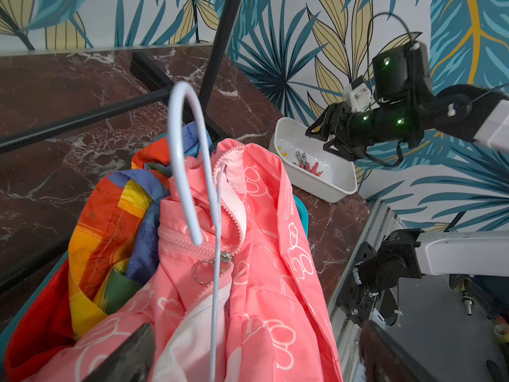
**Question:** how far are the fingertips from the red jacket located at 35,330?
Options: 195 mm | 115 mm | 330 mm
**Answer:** 195 mm

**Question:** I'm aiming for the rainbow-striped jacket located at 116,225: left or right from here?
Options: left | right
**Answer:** left

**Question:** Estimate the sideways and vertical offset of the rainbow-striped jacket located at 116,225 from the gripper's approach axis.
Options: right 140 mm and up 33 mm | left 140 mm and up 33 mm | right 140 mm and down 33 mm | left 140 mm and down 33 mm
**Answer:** left 140 mm and down 33 mm

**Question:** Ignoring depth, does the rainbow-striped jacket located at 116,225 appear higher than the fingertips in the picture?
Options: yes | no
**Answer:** yes

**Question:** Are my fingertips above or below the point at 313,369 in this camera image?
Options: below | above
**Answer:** above

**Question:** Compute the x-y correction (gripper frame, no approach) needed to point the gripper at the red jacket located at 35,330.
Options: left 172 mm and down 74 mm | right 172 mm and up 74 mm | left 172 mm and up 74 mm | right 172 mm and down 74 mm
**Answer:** left 172 mm and down 74 mm

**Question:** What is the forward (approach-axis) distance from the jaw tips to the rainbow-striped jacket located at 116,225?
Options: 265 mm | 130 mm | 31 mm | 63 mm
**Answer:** 130 mm

